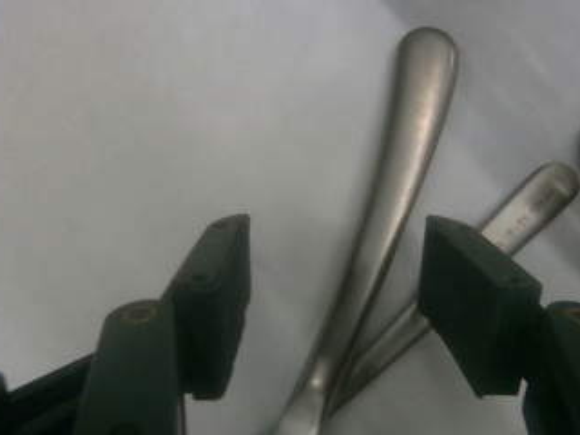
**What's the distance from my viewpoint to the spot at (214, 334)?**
0.071 m

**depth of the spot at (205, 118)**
0.124 m

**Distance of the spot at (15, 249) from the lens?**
0.128 m

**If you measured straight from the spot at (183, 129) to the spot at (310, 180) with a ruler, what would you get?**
0.043 m

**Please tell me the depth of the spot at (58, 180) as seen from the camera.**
0.128 m

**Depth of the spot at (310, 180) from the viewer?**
0.121 m

